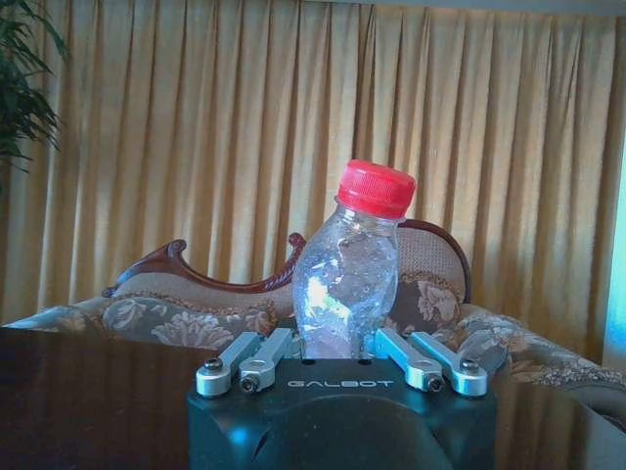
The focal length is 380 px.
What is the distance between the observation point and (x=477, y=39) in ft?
7.44

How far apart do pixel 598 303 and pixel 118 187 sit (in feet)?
9.68

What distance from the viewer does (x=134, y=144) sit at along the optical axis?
92.72 inches

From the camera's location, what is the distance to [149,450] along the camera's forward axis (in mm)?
342

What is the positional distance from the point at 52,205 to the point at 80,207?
0.604 ft

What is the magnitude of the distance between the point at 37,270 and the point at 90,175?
686 millimetres

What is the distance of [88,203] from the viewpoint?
2.38m

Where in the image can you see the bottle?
(349, 269)

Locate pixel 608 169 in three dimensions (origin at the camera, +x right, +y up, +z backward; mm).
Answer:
(1736, 390, -2198)

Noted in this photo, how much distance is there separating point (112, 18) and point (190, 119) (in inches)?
31.49

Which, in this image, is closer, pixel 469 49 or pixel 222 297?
pixel 222 297

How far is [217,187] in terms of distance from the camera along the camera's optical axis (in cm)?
232.9

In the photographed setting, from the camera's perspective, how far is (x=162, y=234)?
93.05 inches

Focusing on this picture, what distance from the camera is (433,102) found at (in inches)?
90.24

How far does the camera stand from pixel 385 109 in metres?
2.29

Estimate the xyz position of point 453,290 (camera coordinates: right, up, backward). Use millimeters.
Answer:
(572, -210, -1514)

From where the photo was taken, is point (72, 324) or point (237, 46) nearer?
point (72, 324)

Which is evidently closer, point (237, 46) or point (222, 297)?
point (222, 297)
